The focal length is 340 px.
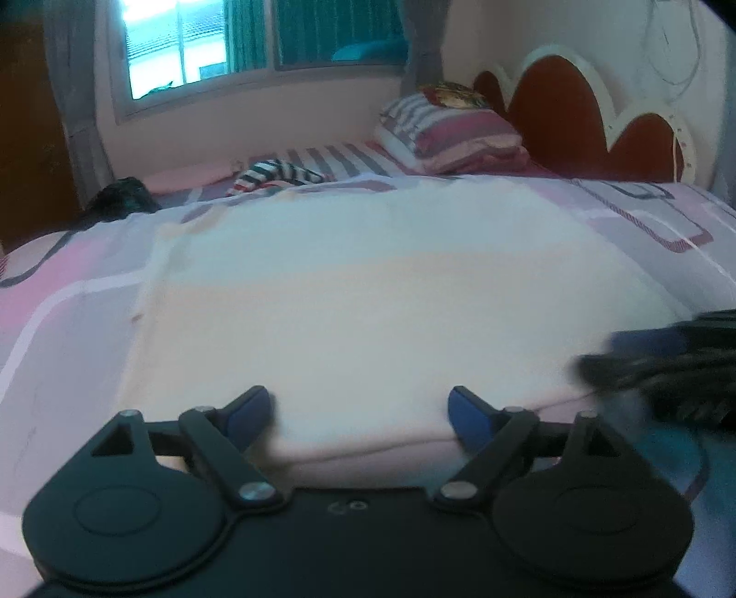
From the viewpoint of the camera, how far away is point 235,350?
180 mm

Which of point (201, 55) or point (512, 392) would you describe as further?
point (201, 55)

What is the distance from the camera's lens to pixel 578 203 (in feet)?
1.22

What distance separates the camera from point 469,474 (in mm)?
67

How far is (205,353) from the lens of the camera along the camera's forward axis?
0.583 ft

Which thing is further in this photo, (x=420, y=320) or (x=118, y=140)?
(x=118, y=140)

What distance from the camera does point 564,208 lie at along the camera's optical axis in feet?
1.15

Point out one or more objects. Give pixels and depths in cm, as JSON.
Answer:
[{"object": "red scalloped headboard", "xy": [561, 109], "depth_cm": 109.0}, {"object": "pale pink cloth", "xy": [368, 294], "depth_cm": 21.8}, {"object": "patterned bedsheet", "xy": [644, 220], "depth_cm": 35.6}]

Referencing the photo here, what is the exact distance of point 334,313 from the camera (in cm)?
20.3

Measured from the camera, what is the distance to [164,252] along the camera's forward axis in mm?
272

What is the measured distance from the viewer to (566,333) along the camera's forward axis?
185mm

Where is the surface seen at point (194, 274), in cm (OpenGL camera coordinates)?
(-12.9, 3.0, -24.2)

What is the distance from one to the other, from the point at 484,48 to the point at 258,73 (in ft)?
4.27

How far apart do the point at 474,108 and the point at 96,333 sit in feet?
4.95

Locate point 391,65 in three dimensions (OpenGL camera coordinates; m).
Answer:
(0.168, 1.392, -1.545)

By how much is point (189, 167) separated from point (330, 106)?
2.668ft

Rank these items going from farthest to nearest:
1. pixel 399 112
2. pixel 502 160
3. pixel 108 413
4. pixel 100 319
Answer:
pixel 399 112 → pixel 502 160 → pixel 100 319 → pixel 108 413

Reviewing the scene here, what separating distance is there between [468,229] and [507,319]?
4.76 inches
